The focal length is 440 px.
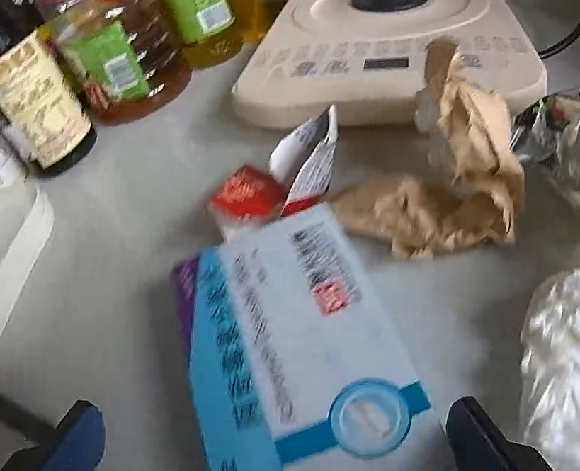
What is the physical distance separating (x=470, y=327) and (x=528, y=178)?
82 mm

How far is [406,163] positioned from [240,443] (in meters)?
0.143

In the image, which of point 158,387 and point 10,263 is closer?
point 158,387

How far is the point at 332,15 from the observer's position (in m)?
0.281

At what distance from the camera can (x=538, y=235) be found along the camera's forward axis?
0.154m

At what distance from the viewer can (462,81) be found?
0.402ft

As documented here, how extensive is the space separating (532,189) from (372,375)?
11.8 centimetres

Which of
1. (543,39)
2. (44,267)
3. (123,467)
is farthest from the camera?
(543,39)

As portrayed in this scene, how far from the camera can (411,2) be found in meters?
0.264

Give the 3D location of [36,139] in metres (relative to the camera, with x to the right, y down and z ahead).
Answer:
(-0.172, -0.070, 0.258)

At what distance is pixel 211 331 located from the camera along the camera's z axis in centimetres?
13.4

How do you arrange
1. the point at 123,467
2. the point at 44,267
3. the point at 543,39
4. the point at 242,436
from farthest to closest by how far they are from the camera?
1. the point at 543,39
2. the point at 44,267
3. the point at 123,467
4. the point at 242,436

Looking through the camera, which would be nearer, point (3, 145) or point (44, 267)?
point (44, 267)

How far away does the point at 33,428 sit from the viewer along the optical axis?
0.137 m

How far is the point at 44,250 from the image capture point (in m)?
0.229

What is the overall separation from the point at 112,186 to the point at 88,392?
13.6 cm

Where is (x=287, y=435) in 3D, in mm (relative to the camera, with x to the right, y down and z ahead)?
(0, 53, 106)

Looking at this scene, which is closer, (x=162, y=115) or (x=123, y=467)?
(x=123, y=467)

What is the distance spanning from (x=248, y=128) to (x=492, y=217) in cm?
15.6

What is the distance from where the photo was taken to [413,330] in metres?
0.144

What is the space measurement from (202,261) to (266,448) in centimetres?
7.2

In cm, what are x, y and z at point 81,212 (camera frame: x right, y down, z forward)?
(-12.6, -1.6, 24.3)

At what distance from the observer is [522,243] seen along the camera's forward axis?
154 mm
